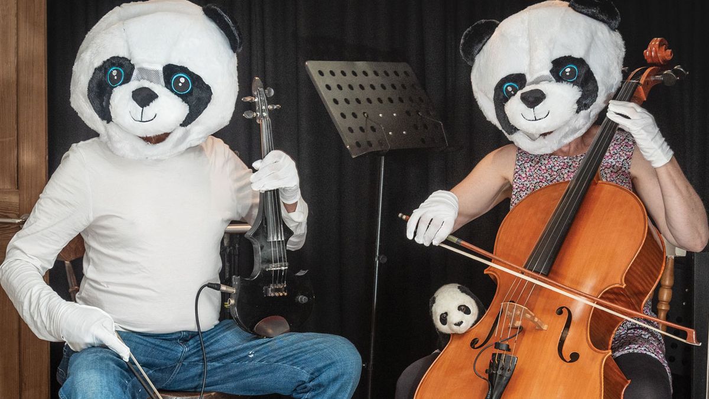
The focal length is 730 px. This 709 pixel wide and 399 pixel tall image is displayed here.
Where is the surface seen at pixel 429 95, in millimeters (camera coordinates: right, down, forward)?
(295, -408, 2857)

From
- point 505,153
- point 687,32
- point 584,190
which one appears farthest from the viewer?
point 687,32

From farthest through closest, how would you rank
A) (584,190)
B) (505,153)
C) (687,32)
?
(687,32) → (505,153) → (584,190)

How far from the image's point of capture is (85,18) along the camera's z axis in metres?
2.71

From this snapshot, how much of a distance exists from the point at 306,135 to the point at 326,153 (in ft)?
0.34

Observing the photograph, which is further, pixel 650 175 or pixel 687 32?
pixel 687 32

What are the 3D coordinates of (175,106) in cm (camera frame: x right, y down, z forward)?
(-46, -24, 187)

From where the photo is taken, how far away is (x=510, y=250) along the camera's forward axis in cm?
192

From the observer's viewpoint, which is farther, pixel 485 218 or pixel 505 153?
pixel 485 218

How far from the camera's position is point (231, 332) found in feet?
6.64

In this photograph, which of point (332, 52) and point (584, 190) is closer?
point (584, 190)

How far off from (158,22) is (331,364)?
1.00 m

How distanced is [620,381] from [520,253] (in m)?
0.40

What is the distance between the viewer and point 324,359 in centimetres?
193

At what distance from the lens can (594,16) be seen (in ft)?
6.70

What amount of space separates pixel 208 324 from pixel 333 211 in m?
0.98

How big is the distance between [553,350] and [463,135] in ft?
4.41

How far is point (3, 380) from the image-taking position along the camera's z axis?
2355 mm

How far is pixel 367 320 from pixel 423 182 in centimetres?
60

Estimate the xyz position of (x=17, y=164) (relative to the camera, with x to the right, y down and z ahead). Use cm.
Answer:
(-110, -11, 237)

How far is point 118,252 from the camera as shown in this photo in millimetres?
1940

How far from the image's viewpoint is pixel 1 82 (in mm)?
2312

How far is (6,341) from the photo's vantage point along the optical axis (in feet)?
7.75
